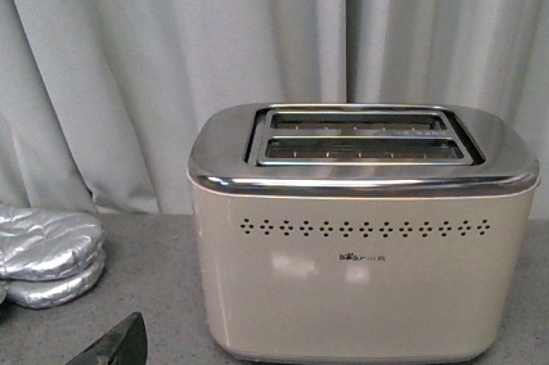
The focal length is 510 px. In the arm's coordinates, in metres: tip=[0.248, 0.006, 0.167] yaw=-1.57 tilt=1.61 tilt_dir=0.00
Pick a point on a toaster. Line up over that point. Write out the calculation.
Toaster: at (360, 228)
Going straight down, the gripper lands: below the image
Gap right in the image ≈ 0.027 m
Gap up in the image ≈ 0.220 m
Image right, in the arm's axes = (cos(yaw), sin(yaw)) = (cos(-1.57), sin(-1.57)) = (0.001, -1.000)
Image up, in the arm's axes = (-sin(yaw), cos(yaw)) = (1.000, 0.001)
Move = gap right · image right + gap up · image up = 0.027 · (0.001, -1.000) + 0.220 · (1.000, 0.001) = (0.220, -0.027) m
Goal = tip + move = (0.248, 0.006) + (0.220, -0.027) = (0.468, -0.021) m
Distance to move = √(0.220² + (-0.027)²) = 0.222 m
Lined up before the move (within 0.02 m)? 0.222 ≥ 0.02, so no
